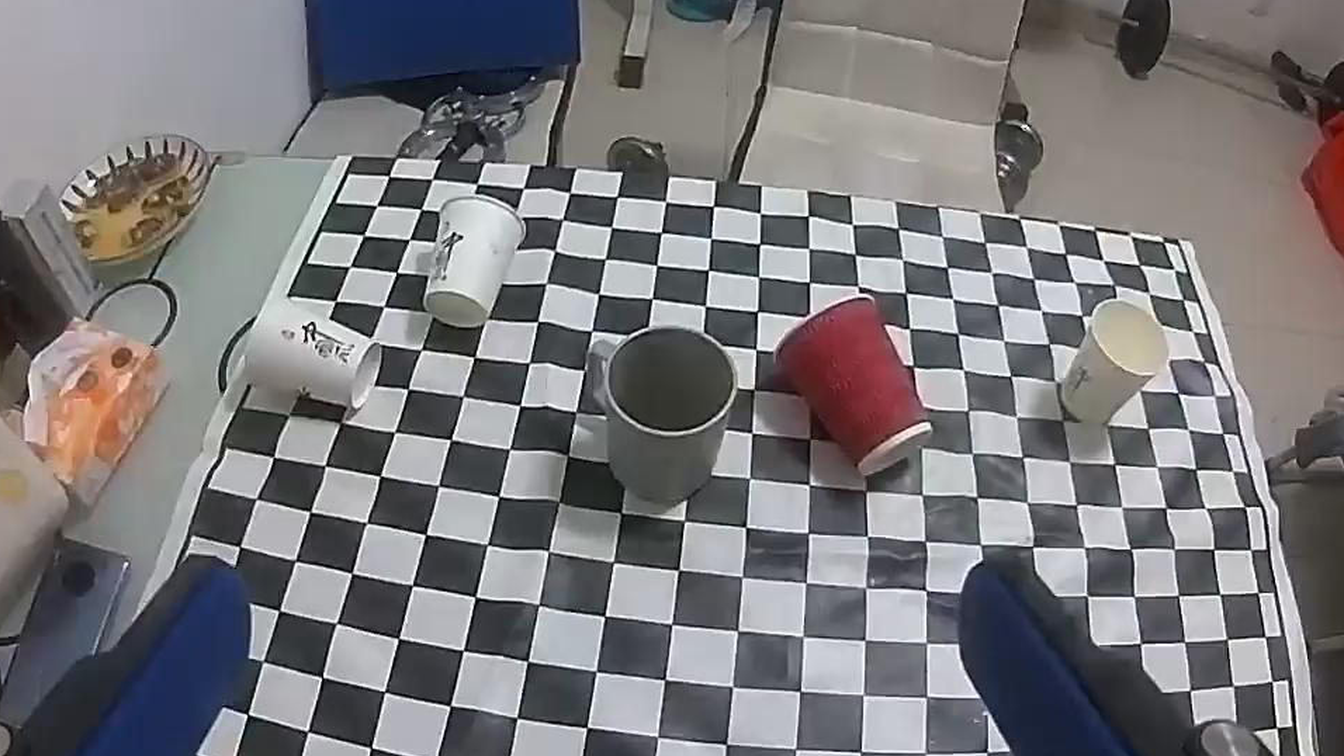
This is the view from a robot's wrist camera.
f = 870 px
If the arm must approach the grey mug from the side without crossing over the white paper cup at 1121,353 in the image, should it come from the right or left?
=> left
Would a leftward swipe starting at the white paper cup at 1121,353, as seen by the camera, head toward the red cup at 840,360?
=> yes
